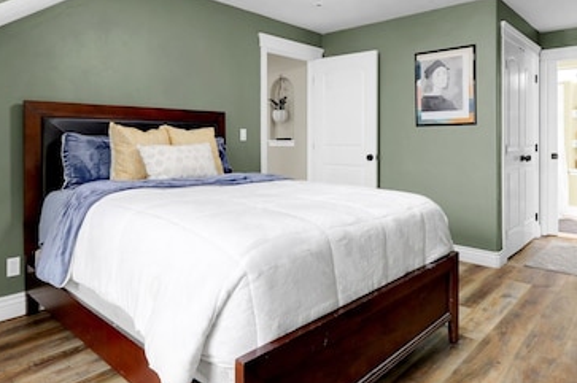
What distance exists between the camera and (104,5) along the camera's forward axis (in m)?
3.09

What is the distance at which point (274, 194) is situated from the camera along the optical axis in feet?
7.95

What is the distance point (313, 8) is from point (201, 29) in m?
1.11

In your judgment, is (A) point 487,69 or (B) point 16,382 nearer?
(B) point 16,382

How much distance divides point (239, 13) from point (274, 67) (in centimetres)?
192

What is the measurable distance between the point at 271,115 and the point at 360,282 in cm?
453

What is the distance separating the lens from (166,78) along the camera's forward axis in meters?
3.54

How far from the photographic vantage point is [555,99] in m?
4.98

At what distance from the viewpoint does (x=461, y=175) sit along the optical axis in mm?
4135

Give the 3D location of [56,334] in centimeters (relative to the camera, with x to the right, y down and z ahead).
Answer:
(-134, 81, 267)

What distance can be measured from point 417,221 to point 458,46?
246cm

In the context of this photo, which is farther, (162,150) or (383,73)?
(383,73)

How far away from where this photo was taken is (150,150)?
294cm

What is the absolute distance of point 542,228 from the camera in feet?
17.3

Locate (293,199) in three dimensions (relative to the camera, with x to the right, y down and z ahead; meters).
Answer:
(0.02, 0.03, 2.26)

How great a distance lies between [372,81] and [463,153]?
3.85 ft

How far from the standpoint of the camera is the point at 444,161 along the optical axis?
4.24 m

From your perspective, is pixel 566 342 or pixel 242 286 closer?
pixel 242 286

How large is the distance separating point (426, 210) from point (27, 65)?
260 cm

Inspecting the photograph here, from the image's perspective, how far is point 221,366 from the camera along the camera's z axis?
1.50 metres

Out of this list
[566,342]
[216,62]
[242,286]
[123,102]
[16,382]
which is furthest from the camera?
[216,62]

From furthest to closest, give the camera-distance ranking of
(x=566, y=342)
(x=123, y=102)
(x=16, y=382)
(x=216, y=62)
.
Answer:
1. (x=216, y=62)
2. (x=123, y=102)
3. (x=566, y=342)
4. (x=16, y=382)

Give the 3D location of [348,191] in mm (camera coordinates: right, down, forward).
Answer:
(343, -11, 2558)
